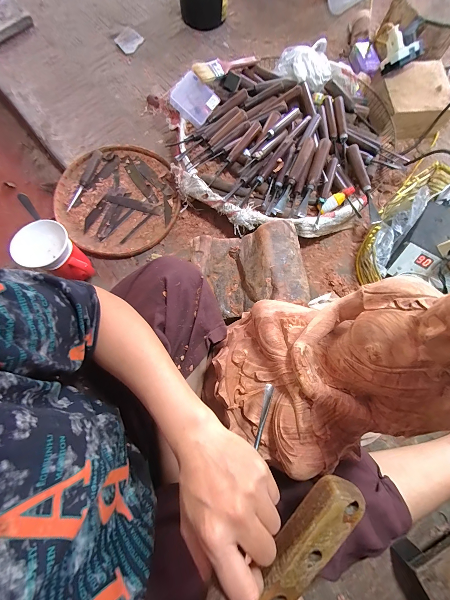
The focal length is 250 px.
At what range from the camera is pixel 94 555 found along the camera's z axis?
9.20 inches

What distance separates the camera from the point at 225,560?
0.17 meters

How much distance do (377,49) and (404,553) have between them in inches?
44.74

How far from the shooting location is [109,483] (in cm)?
27.1

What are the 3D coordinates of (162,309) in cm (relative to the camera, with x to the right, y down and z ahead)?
(-8.7, 1.3, 33.9)

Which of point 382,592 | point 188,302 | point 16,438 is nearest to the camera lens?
point 16,438

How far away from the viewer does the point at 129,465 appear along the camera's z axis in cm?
32.4

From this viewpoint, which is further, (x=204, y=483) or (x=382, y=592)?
(x=382, y=592)

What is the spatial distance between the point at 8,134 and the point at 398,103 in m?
1.06

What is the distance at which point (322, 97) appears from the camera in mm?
597

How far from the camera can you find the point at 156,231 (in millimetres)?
585

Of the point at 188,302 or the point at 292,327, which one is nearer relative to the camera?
the point at 292,327

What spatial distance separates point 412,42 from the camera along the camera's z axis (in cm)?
52.4

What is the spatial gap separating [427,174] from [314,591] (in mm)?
772

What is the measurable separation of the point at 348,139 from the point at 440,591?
2.614 feet

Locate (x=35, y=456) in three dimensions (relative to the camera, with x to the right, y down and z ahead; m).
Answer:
(-0.141, 0.117, 0.183)

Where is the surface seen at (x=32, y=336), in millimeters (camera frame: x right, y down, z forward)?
(-172, 32, 219)

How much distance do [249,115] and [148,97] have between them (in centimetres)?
31.9

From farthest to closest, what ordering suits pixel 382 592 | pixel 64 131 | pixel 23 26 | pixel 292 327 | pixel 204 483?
1. pixel 23 26
2. pixel 64 131
3. pixel 382 592
4. pixel 292 327
5. pixel 204 483

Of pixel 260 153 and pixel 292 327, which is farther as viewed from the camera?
pixel 260 153

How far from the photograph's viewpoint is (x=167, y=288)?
34.1 cm

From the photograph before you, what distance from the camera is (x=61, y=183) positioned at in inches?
23.86

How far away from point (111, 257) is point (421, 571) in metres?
0.76
